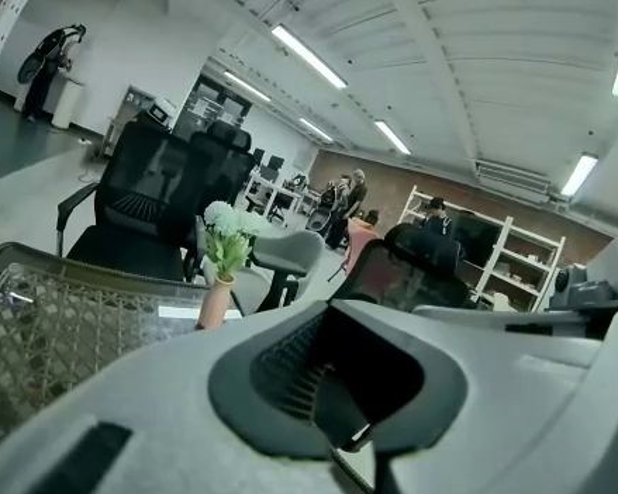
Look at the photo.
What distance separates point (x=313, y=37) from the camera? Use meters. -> 1.96 metres
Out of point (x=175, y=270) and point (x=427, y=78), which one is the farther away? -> Point (x=427, y=78)
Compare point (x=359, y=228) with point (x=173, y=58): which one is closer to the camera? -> Point (x=359, y=228)
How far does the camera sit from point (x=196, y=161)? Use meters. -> 0.98 metres
